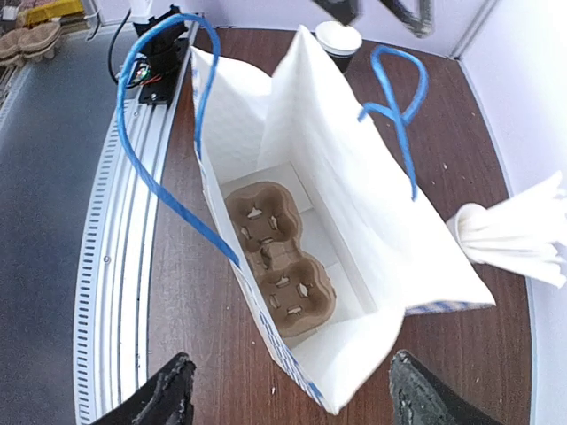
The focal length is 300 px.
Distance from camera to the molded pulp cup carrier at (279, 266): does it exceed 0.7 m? no
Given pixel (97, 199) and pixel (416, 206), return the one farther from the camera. pixel (97, 199)
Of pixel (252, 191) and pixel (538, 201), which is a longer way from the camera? pixel (252, 191)
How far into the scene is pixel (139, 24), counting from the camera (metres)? about 0.401 m
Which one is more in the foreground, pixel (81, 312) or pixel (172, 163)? pixel (81, 312)
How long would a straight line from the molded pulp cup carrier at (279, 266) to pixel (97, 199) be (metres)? about 0.323 m
